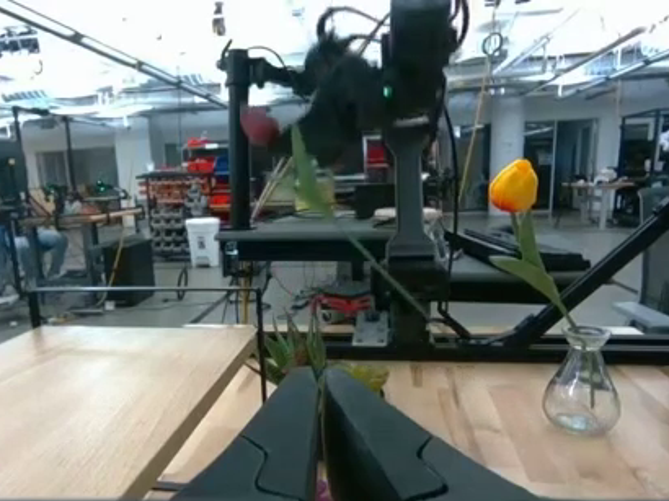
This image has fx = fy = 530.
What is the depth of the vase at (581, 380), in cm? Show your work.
True size: about 10.8 cm
Edges: (581, 327), (581, 434)
Size in the image = 434 - 327 = 107 px
Depth = focal length * true size / size in the image = 530 * 10.8 / 107 = 53.5 cm
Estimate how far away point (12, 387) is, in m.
0.324
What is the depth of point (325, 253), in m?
1.124
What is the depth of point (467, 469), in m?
0.064
